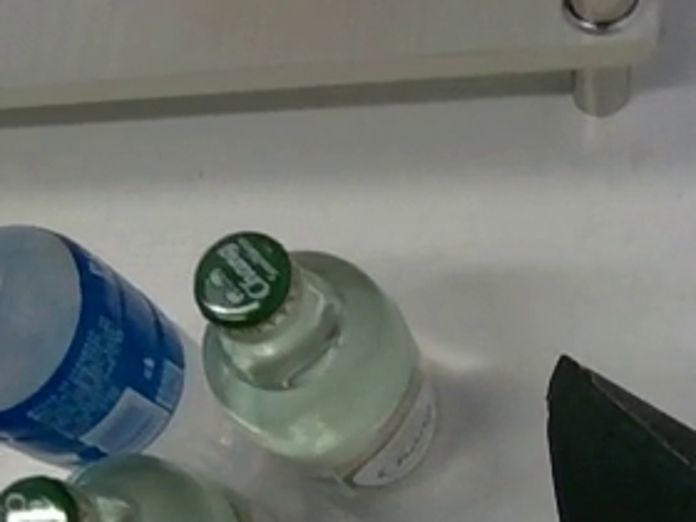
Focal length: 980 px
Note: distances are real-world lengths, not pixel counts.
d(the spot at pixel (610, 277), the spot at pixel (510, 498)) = 9.9 cm.
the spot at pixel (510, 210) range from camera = 42.5 cm.
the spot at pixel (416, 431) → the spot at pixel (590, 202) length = 14.1 cm.
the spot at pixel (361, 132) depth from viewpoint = 45.7 cm.
